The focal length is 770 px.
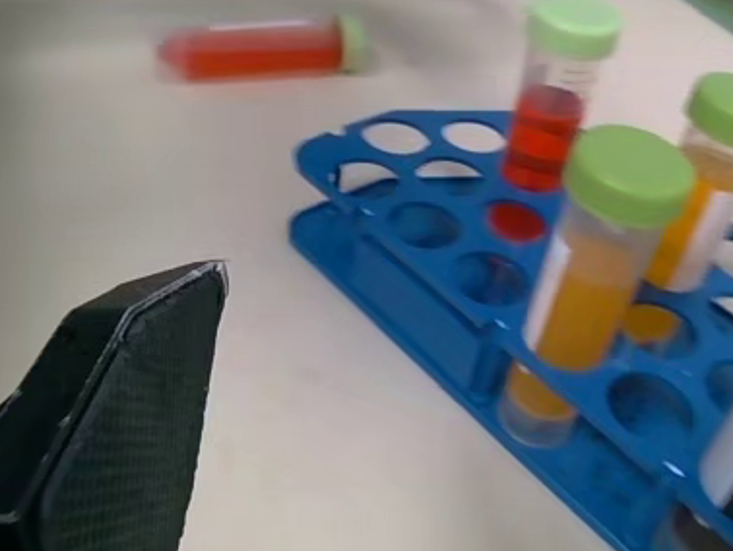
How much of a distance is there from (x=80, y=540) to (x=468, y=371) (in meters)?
0.207

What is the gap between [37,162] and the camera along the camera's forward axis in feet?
1.150

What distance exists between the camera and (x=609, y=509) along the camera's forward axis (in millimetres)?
239

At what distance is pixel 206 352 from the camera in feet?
0.313

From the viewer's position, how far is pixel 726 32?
1.868 ft

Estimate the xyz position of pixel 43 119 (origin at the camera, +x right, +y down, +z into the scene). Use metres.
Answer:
(-0.155, -0.076, 0.375)

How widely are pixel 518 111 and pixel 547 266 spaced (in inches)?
3.62

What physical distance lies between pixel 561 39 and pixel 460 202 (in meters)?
0.070

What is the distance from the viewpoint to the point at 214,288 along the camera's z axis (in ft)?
0.323

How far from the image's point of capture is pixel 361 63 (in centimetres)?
45.1

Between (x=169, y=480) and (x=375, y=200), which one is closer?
(x=169, y=480)

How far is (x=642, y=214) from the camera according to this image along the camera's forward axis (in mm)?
187

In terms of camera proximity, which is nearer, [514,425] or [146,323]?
[146,323]

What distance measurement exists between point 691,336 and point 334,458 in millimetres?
127

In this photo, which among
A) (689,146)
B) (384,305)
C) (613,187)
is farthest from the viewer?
(384,305)

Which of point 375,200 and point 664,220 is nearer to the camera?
point 664,220

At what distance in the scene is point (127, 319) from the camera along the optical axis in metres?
0.076

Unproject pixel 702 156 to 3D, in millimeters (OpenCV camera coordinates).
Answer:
(108, -38, 235)

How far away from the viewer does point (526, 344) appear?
24.0 centimetres

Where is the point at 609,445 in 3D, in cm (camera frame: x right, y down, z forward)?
(8.0, 5.5, 24.7)

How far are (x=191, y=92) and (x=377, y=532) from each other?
26.2cm

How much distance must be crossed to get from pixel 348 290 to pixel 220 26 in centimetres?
18.6

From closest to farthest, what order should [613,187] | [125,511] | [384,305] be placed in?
[125,511]
[613,187]
[384,305]
